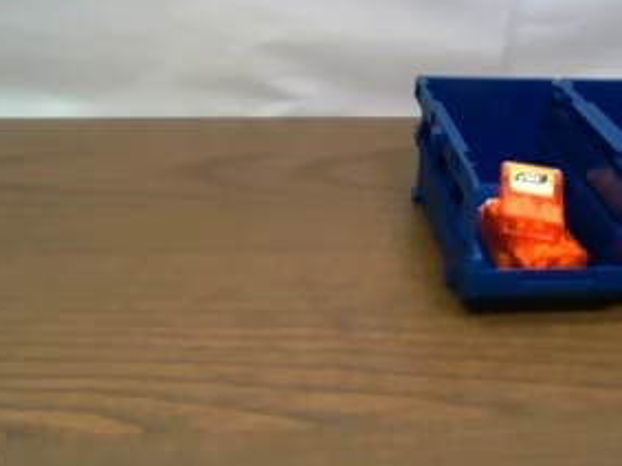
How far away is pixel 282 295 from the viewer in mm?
401

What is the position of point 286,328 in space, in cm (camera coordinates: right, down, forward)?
(-1.2, 5.1, 37.8)

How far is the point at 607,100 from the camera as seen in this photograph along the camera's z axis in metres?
0.490

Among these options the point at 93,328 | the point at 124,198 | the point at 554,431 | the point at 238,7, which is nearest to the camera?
the point at 554,431

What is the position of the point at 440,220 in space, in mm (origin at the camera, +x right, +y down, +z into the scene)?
(78, -7, 427)

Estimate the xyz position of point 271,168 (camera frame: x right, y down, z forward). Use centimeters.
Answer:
(-2.9, -4.8, 53.3)

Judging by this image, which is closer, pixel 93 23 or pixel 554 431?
pixel 554 431

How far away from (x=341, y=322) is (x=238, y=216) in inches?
4.96

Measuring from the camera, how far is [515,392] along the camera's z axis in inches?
13.45

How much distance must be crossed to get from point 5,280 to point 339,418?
8.31 inches

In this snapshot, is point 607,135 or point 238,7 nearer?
point 607,135

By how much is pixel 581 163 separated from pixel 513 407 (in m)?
0.170

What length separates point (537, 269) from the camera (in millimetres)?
369

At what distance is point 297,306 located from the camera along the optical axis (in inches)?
15.49

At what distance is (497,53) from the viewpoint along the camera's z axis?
1.941 feet

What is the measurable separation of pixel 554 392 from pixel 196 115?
38.6 cm

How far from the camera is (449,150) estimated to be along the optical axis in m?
0.395

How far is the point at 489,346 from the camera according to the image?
37.0 centimetres

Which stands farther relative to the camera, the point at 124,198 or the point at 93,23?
the point at 93,23

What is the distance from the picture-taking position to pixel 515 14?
0.575m

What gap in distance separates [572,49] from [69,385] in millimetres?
478

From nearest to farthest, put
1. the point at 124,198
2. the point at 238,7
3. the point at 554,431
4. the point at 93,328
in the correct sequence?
the point at 554,431 → the point at 93,328 → the point at 124,198 → the point at 238,7
